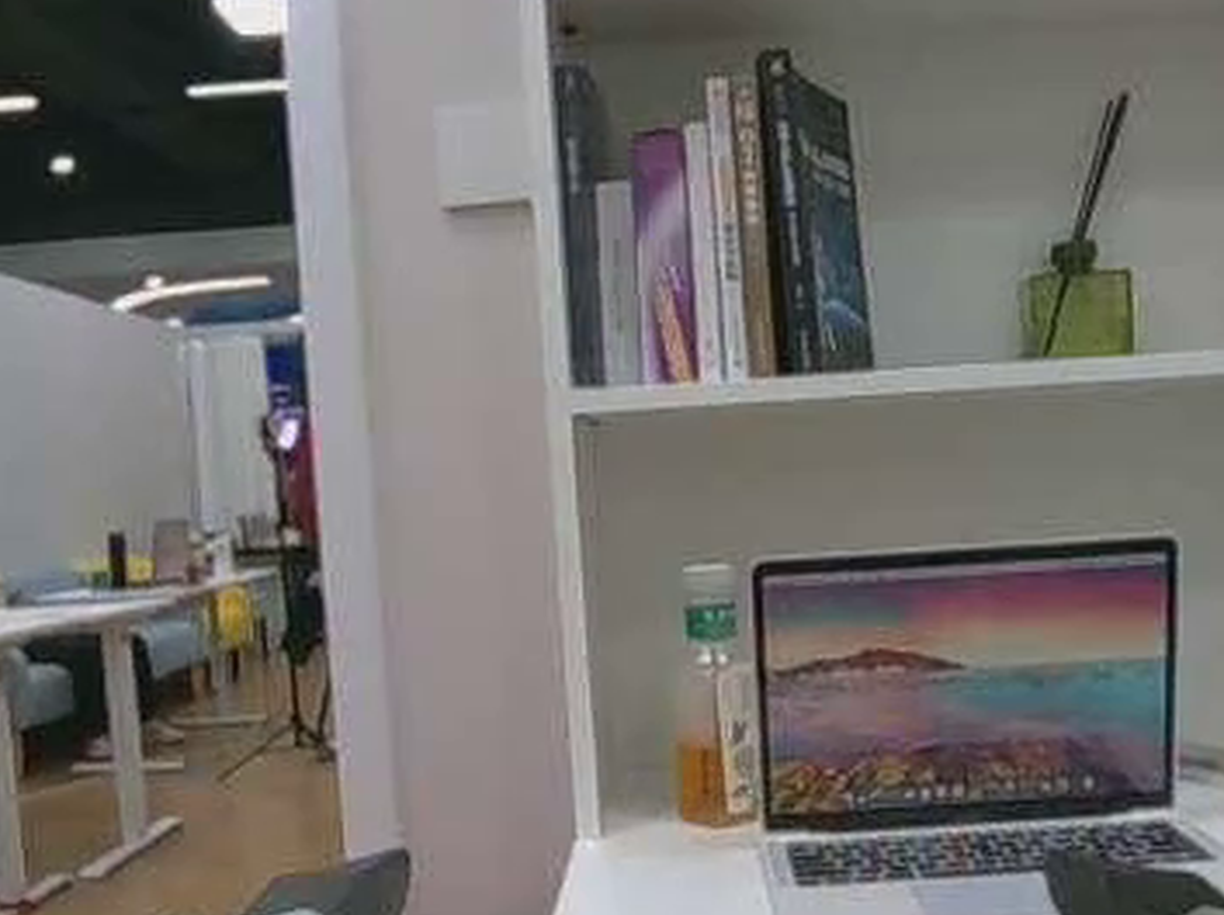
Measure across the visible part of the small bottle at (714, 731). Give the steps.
True size ≈ 20.2 cm
Edges: (714, 566), (714, 826)
Apparent size = 826 - 566 = 260 px
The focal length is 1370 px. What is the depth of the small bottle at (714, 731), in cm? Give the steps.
Depth = focal length · true size / apparent size = 1370 · 20.2 / 260 = 106.4 cm
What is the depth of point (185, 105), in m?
6.388
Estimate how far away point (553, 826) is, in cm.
129.7
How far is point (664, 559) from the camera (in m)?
1.264
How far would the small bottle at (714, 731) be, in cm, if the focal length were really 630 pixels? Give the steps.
Depth = focal length · true size / apparent size = 630 · 20.2 / 260 = 48.9 cm
